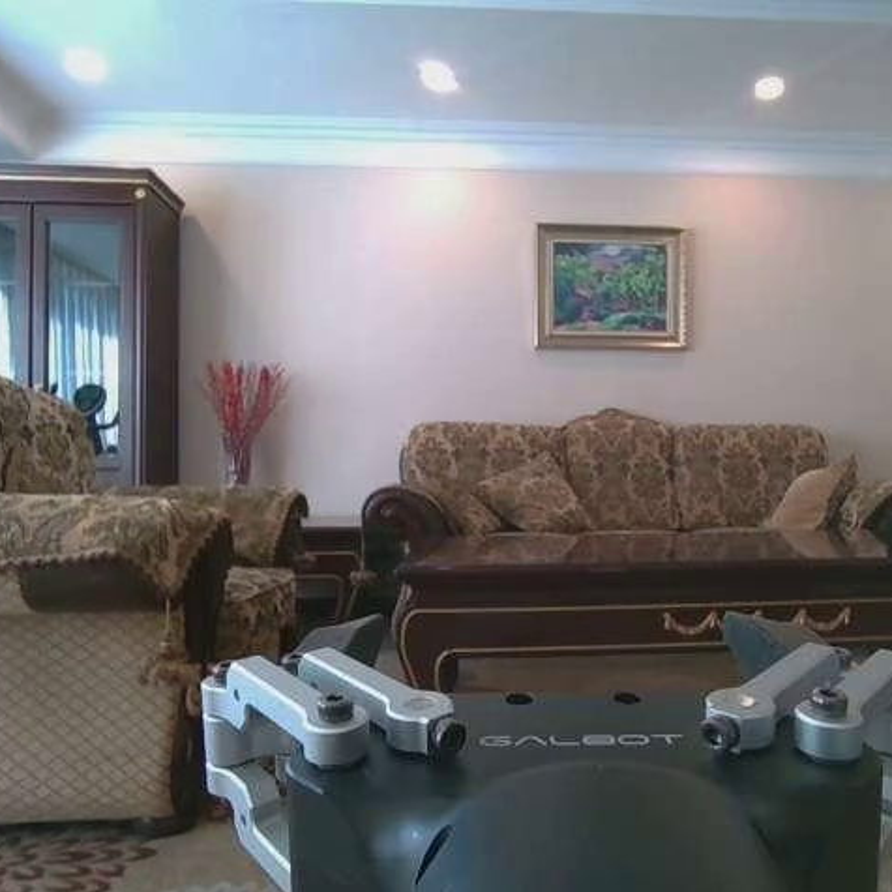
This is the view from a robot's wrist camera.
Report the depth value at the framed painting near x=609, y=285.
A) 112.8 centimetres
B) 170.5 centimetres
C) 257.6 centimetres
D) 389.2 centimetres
D
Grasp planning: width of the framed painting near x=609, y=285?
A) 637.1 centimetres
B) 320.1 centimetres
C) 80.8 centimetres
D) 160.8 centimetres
C
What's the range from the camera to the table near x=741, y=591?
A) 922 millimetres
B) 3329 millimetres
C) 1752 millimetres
C
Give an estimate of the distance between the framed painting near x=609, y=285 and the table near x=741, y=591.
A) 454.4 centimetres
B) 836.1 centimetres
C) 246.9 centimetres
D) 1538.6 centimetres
C
